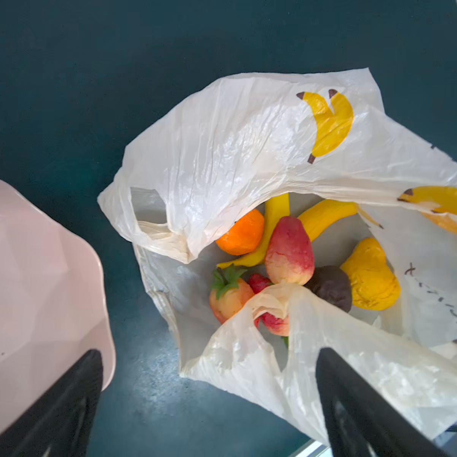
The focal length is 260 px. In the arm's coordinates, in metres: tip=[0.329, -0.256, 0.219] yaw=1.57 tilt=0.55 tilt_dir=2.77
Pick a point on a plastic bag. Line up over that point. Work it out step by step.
Plastic bag: at (242, 146)
Going straight down, the gripper lands at: (168, 280)
Offset right in the picture ~ 0.045 m
Offset up in the picture ~ 0.109 m
Picture right, in the arm's axes = (cos(yaw), sin(yaw)) = (cos(1.57), sin(1.57)) = (0.001, 1.000)
Picture up, in the arm's axes = (-sin(yaw), cos(yaw)) = (-1.000, 0.001)
Move = offset right * picture right + offset up * picture up = 0.045 * (0.001, 1.000) + 0.109 * (-1.000, 0.001) = (-0.109, 0.045) m
New position = tip + move = (0.329, -0.256) + (-0.109, 0.045) = (0.220, -0.211) m
Distance to move = sqrt((-0.109)**2 + 0.045**2) = 0.118 m
Lined up to begin with (within 0.02 m)? 0.118 >= 0.02, so no
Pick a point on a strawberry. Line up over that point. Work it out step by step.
Strawberry: at (229, 296)
Going straight down, the gripper lands at: (168, 280)
Offset right in the picture ~ 0.061 m
Offset up in the picture ~ -0.012 m
Picture right, in the arm's axes = (cos(yaw), sin(yaw)) = (cos(1.57), sin(1.57)) = (0.001, 1.000)
Picture up, in the arm's axes = (-sin(yaw), cos(yaw)) = (-1.000, 0.001)
Move = offset right * picture right + offset up * picture up = 0.061 * (0.001, 1.000) + (-0.012) * (-1.000, 0.001) = (0.012, 0.061) m
New position = tip + move = (0.329, -0.256) + (0.012, 0.061) = (0.341, -0.195) m
Distance to move = sqrt(0.012**2 + 0.061**2) = 0.062 m
Lined up to begin with (within 0.02 m)? 0.062 >= 0.02, so no
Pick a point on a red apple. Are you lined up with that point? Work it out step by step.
Red apple: at (289, 251)
Going straight down, the gripper lands at: (168, 280)
Offset right in the picture ~ 0.122 m
Offset up in the picture ~ 0.032 m
Picture right, in the arm's axes = (cos(yaw), sin(yaw)) = (cos(1.57), sin(1.57)) = (0.001, 1.000)
Picture up, in the arm's axes = (-sin(yaw), cos(yaw)) = (-1.000, 0.001)
Move = offset right * picture right + offset up * picture up = 0.122 * (0.001, 1.000) + 0.032 * (-1.000, 0.001) = (-0.032, 0.122) m
New position = tip + move = (0.329, -0.256) + (-0.032, 0.122) = (0.297, -0.134) m
Distance to move = sqrt((-0.032)**2 + 0.122**2) = 0.126 m
Lined up (within 0.02 m)? 0.126 >= 0.02, so no
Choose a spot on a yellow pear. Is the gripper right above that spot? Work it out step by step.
Yellow pear: at (371, 277)
Going straight down, the gripper lands at: (168, 280)
Offset right in the picture ~ 0.233 m
Offset up in the picture ~ 0.002 m
Picture right, in the arm's axes = (cos(yaw), sin(yaw)) = (cos(1.57), sin(1.57)) = (0.001, 1.000)
Picture up, in the arm's axes = (-sin(yaw), cos(yaw)) = (-1.000, 0.001)
Move = offset right * picture right + offset up * picture up = 0.233 * (0.001, 1.000) + 0.002 * (-1.000, 0.001) = (-0.002, 0.233) m
New position = tip + move = (0.329, -0.256) + (-0.002, 0.233) = (0.327, -0.023) m
Distance to move = sqrt((-0.002)**2 + 0.233**2) = 0.233 m
Lined up (within 0.02 m)? 0.233 >= 0.02, so no
